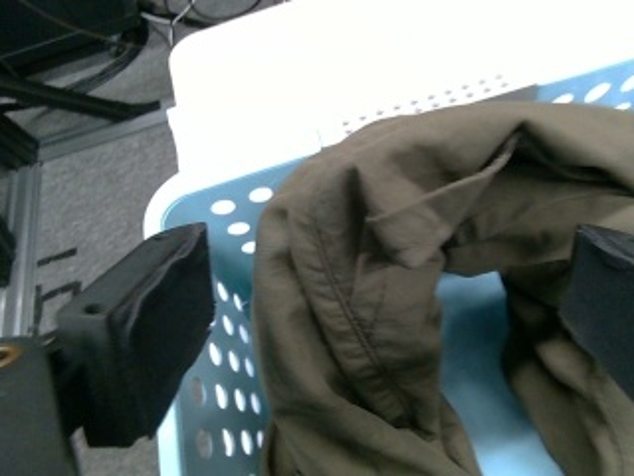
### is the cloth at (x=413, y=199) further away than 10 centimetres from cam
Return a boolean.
False

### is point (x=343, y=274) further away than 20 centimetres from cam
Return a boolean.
False

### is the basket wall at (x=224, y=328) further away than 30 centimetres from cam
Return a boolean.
False

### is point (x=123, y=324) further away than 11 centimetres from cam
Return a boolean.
False

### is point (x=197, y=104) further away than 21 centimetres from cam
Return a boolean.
True

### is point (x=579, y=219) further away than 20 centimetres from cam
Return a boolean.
False

